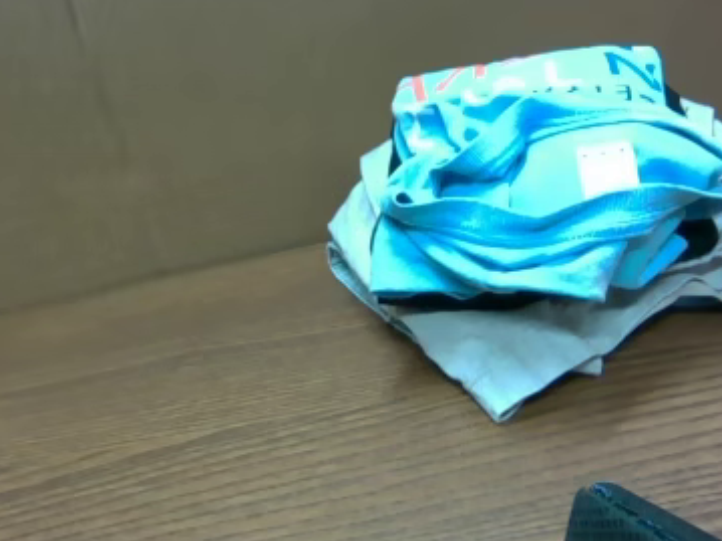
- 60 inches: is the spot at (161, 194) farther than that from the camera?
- No.
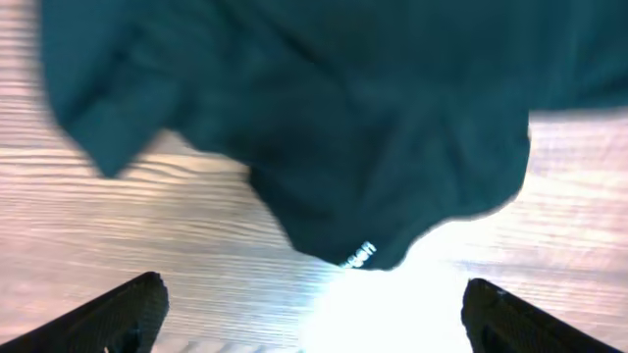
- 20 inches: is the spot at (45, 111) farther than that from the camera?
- No.
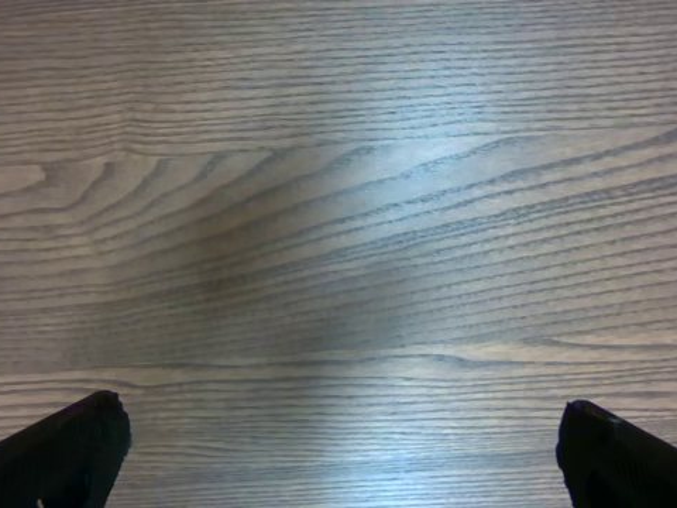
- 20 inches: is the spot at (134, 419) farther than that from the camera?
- No.
